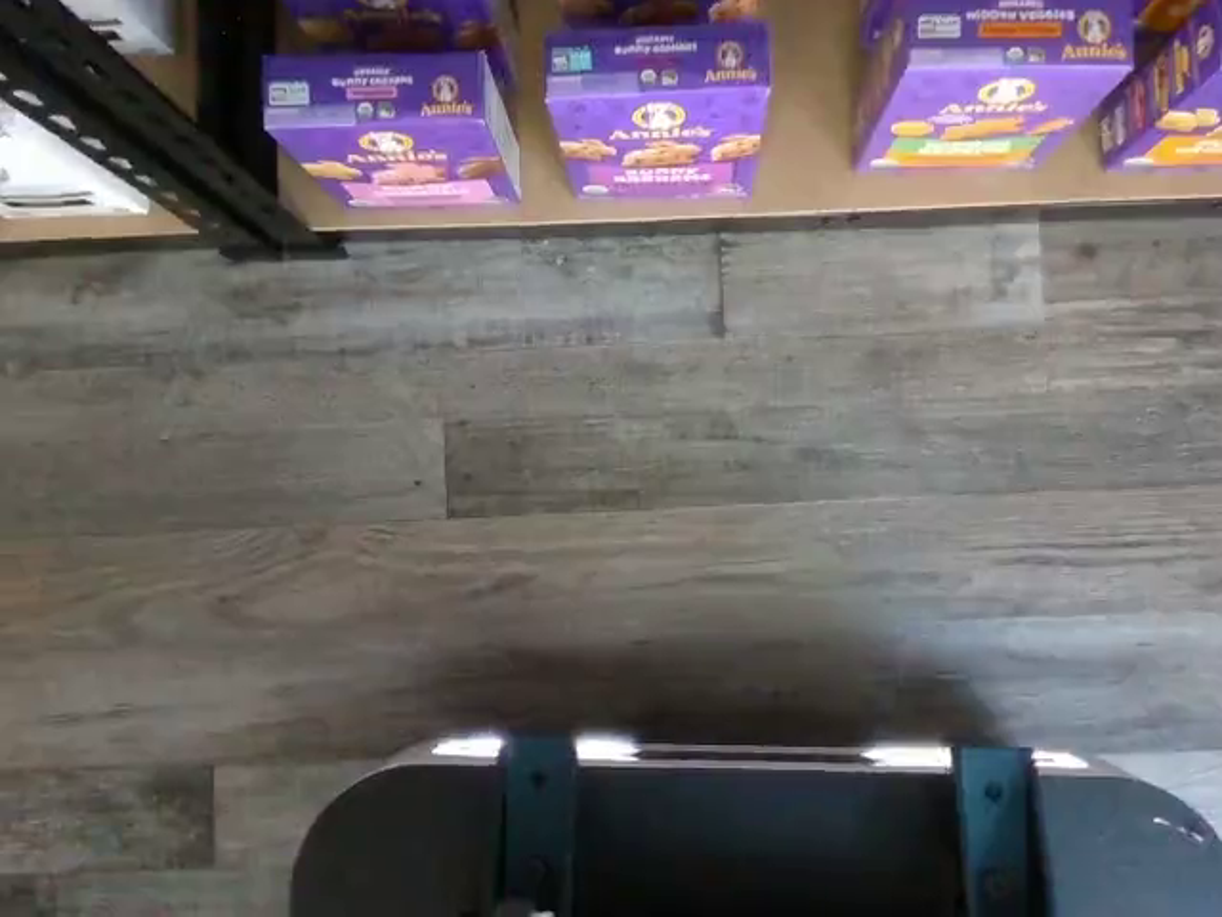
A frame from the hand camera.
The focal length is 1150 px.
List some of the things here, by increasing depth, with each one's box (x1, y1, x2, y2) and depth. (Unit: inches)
1. purple snack box: [263, 52, 519, 208], 28.4 in
2. purple snack box: [855, 0, 1134, 170], 28.5 in
3. purple snack box: [546, 23, 771, 199], 28.8 in
4. black metal shelf: [0, 0, 342, 258], 30.7 in
5. purple snack box: [1100, 0, 1222, 170], 31.1 in
6. white box: [0, 103, 151, 218], 32.0 in

